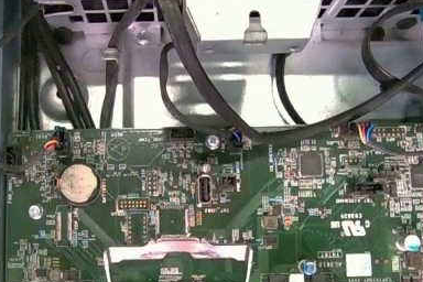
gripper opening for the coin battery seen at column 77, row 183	2.2 centimeters
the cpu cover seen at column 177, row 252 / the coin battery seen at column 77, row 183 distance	6.3 centimeters
